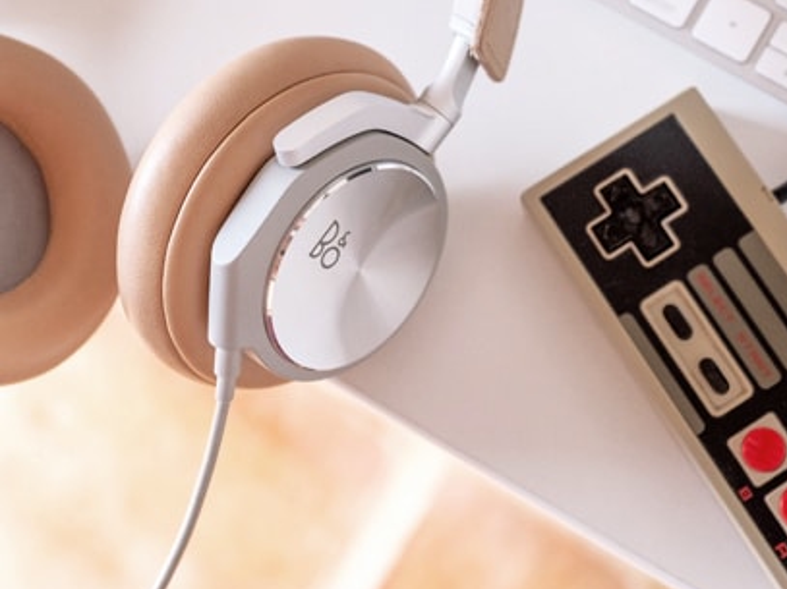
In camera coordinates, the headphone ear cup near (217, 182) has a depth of 42.6 cm.
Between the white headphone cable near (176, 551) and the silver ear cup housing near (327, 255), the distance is 7.7 cm.
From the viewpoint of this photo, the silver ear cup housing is 44.6 cm away.
